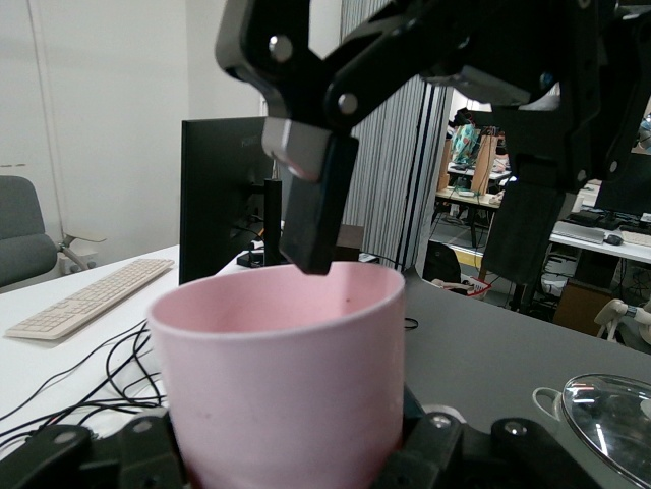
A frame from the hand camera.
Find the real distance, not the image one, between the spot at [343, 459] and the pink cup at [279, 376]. Estimated: 2.9 cm.
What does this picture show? A black robotic gripper is at a pink cup in an office, with desks, a monitor and a keyboard behind it.
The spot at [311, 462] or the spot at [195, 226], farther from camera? That's the spot at [195, 226].
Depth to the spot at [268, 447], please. I'd say 8.5 cm.
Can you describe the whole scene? A pink cup fills the lower middle of the view, with black gripper parts around it and dark robotic fingers reaching down from above. To the left is a white desk with a light-coloured keyboard, a black monitor and tangled black cables, with a grey chair beyond it. To the right are a grey tabletop and a pot with a glass lid, and more cluttered desks can be seen in the background.
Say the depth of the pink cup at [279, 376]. It's 8.0 cm away.
